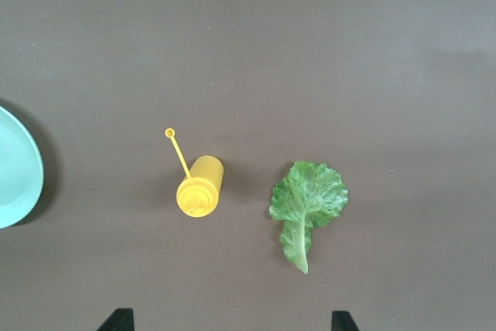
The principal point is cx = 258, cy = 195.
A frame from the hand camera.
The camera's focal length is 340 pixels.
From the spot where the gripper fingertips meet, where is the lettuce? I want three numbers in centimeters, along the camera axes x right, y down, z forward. (9.2, -5.8, 34.9)
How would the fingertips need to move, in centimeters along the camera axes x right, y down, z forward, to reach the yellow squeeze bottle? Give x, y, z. (-5.3, -6.5, 20.3)
